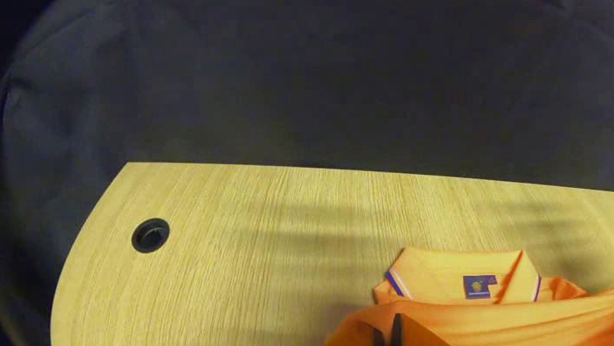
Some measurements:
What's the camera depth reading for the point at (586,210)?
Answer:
Roughly 11.7 inches.
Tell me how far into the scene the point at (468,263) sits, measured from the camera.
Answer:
Roughly 10.0 inches.
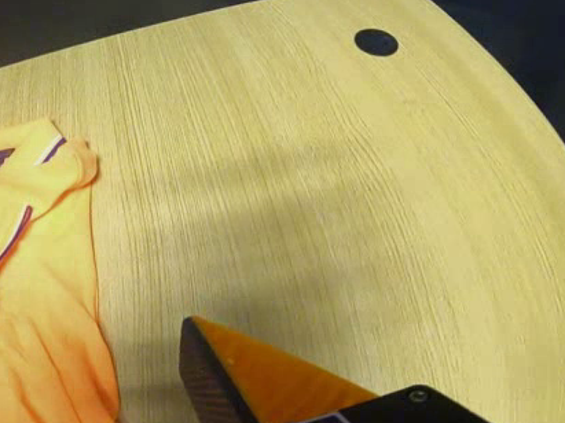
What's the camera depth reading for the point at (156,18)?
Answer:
Roughly 20.3 inches.
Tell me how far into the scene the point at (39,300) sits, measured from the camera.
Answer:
Roughly 12.0 inches.
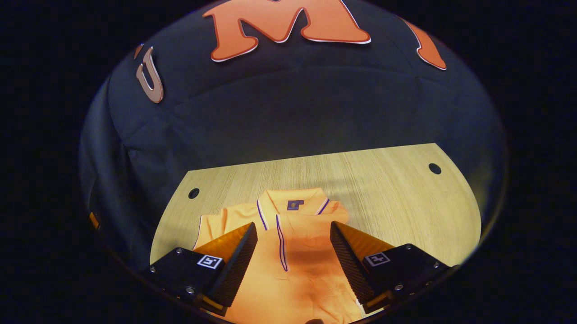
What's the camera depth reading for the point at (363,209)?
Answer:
Roughly 11.0 inches.
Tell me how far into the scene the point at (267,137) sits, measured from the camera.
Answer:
Roughly 16.4 inches.
